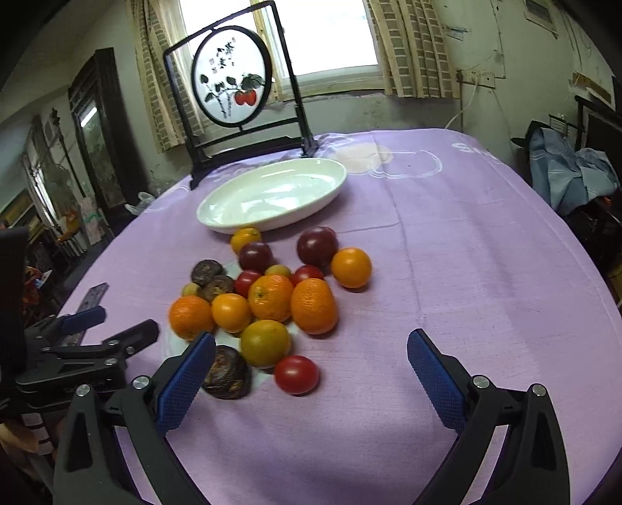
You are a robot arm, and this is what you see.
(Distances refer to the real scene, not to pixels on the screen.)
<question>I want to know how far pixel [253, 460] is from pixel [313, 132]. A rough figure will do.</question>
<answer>about 1282 mm</answer>
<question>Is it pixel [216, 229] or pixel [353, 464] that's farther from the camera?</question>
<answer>pixel [216, 229]</answer>
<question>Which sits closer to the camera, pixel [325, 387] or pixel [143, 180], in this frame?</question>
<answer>pixel [325, 387]</answer>
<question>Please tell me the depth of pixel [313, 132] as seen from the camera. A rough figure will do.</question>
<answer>about 1104 mm</answer>
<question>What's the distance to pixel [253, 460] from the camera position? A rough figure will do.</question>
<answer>about 120 mm</answer>
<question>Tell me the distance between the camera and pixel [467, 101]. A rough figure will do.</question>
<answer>about 774 mm</answer>
